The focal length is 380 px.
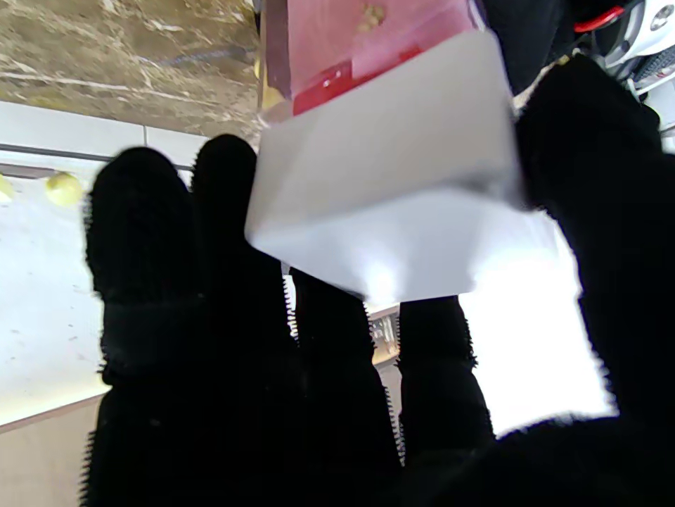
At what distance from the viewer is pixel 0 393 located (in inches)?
17.94

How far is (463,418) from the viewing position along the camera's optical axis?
11.6 cm

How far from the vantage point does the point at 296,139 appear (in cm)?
10.0

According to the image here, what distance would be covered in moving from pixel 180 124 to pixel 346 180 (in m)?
0.548

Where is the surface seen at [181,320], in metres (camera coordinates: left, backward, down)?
(0.032, -0.082, 0.014)

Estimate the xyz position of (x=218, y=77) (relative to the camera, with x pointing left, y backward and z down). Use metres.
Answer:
(0.141, -0.465, -0.210)

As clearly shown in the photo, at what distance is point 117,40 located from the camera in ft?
1.247

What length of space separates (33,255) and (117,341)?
1.793ft

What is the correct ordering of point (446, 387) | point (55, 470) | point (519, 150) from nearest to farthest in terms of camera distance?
point (519, 150)
point (446, 387)
point (55, 470)

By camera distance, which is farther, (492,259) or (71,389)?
(71,389)

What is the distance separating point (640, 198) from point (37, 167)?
64.8 cm

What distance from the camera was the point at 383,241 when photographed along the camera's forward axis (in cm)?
9.1

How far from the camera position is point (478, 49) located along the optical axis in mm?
78

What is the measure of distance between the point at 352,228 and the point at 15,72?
483mm

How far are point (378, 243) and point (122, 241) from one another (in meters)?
0.054

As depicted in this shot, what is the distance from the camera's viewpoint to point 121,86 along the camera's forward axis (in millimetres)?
452

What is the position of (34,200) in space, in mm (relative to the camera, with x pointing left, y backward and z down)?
(391, -518, -69)

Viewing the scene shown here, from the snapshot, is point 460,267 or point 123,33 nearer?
point 460,267

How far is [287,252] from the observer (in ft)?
0.332

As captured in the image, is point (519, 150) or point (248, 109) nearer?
point (519, 150)

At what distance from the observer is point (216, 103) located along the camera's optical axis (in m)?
0.524

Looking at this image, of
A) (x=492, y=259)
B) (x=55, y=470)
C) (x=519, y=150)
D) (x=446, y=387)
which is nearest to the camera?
(x=519, y=150)

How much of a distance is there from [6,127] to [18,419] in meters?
0.346
